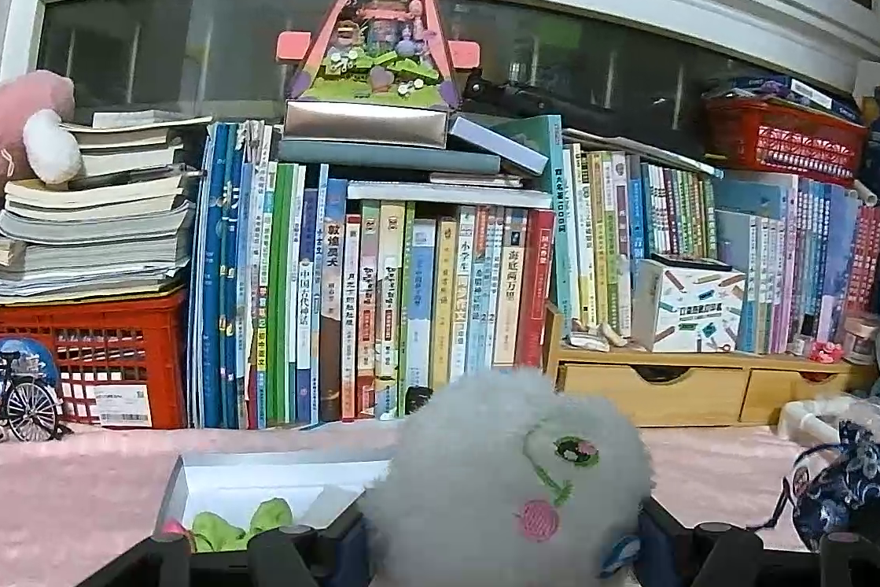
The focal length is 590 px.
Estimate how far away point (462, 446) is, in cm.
13.3
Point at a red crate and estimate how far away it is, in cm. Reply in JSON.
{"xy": [754, 134], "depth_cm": 64.5}
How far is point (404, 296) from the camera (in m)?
0.582
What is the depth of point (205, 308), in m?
0.490
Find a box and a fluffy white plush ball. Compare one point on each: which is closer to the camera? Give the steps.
Box: pixel (689, 301), depth ≈ 62.6 cm
Fluffy white plush ball: pixel (501, 507), depth ≈ 12.5 cm
Compare the depths: 12.5 < 62.6
Closer to the camera: fluffy white plush ball
